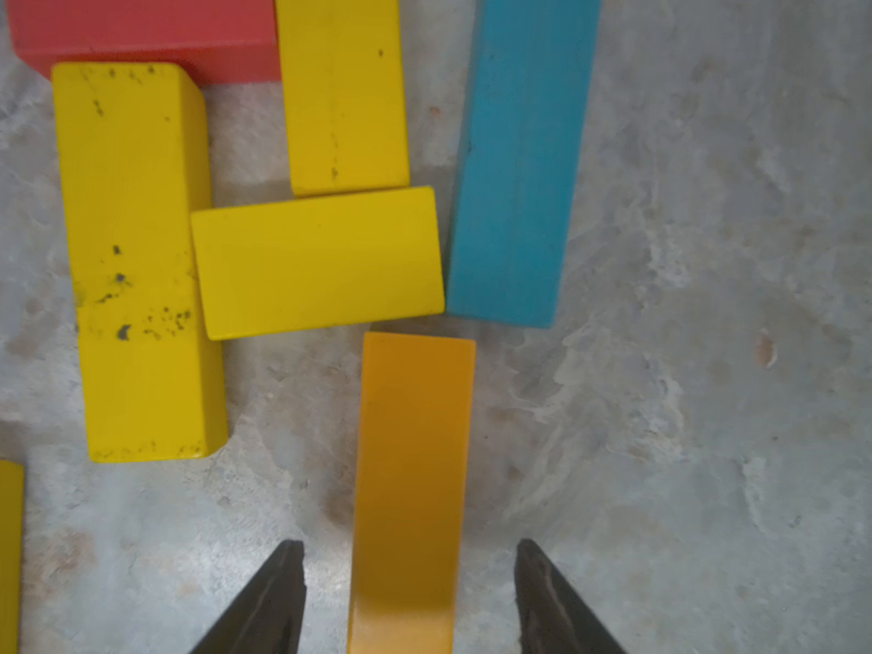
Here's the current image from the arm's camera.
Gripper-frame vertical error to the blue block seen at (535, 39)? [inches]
up 4.4 inches

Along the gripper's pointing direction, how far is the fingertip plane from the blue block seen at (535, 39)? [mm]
56 millimeters

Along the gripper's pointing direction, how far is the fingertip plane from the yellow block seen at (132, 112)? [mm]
42 millimeters

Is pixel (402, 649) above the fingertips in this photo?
no

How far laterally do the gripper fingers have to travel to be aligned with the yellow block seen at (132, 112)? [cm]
left 6.8 centimeters

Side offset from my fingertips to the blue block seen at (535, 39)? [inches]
right 1.3 inches

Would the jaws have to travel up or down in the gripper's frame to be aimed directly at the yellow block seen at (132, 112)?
up

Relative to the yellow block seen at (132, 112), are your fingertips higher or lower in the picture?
lower

